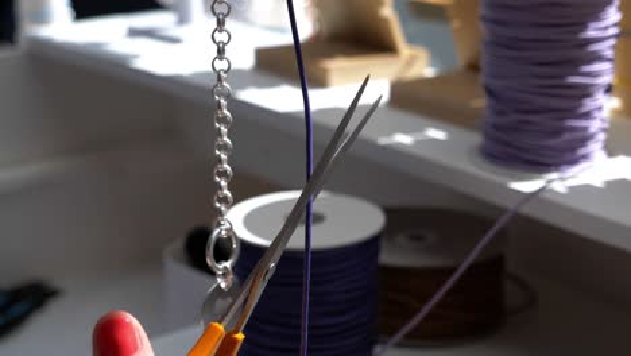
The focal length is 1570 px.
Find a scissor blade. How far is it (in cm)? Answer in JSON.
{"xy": [295, 215], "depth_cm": 39.8}
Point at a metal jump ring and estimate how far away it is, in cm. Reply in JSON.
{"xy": [213, 244], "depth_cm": 42.5}
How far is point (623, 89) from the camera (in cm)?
56.3
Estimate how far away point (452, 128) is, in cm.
55.5
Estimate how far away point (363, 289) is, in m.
0.505
